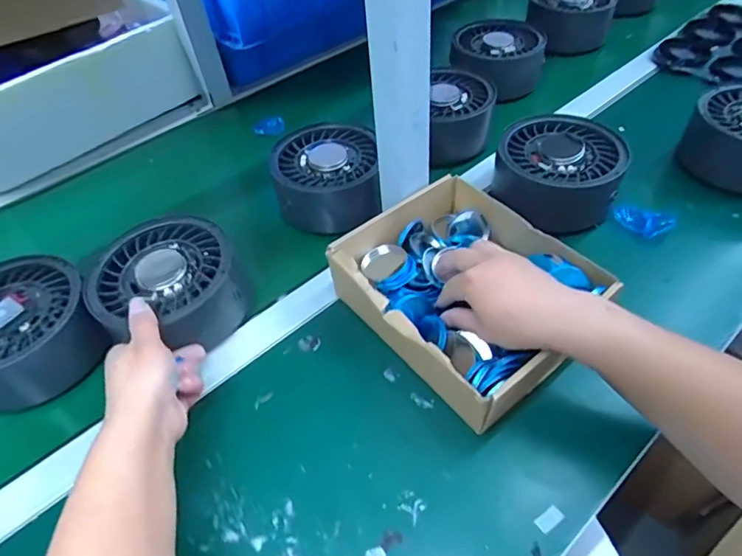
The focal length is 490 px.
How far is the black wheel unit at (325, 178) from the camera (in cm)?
61.0
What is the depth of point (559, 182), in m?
0.533
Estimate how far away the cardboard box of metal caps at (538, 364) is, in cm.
47.6
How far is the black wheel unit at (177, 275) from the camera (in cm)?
50.3
